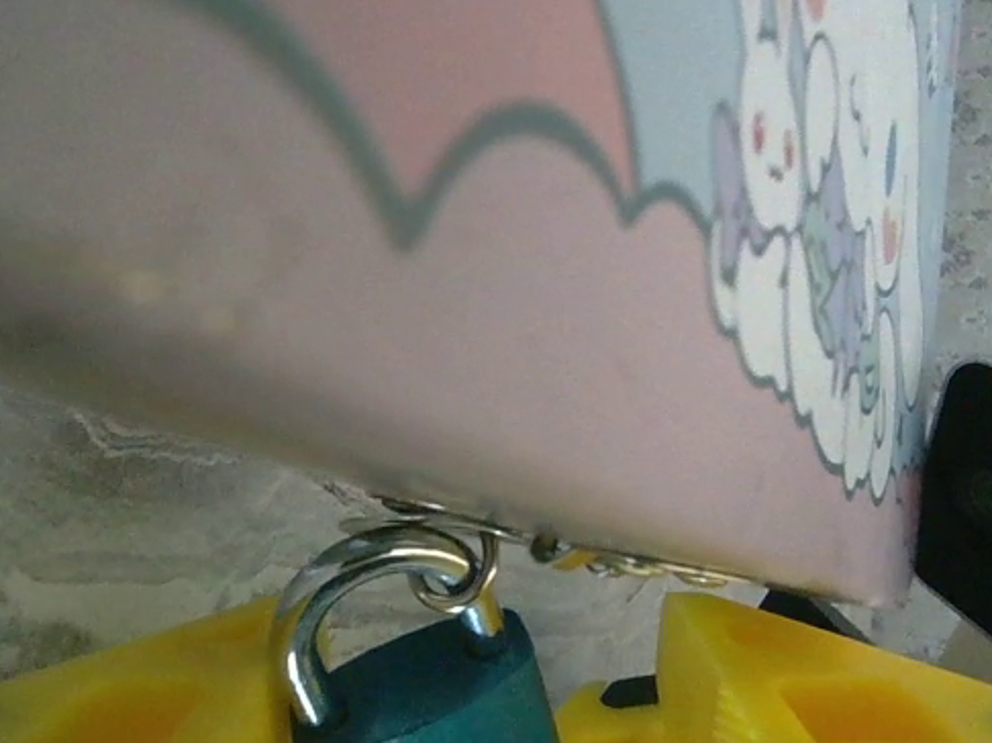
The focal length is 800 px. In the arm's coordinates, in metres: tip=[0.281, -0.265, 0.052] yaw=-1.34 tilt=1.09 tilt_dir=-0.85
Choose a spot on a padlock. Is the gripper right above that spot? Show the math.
Padlock: pixel (427, 713)
Where the gripper would land: (257, 577)
Gap right in the image ≈ -0.019 m (as if seen from straight overhead; perspective puts the point's pixel right of the landing spot)
Gap up in the image ≈ 0.000 m
Image right, in the arm's axes = (cos(yaw), sin(yaw)) = (cos(-1.34), sin(-1.34)) = (0.229, -0.973)
Image up, in the arm's axes = (-sin(yaw), cos(yaw)) = (0.973, 0.229)
Move = gap right × image right + gap up × image up = -0.019 × (0.229, -0.973) + 0.000 × (0.973, 0.229) = (-0.004, 0.018) m
Target = tip + move = (0.281, -0.265) + (-0.004, 0.018) = (0.277, -0.247) m
Distance to move = √((-0.004)² + 0.018²) = 0.018 m
Lined up (within 0.02 m)? 0.018 < 0.02, so yes
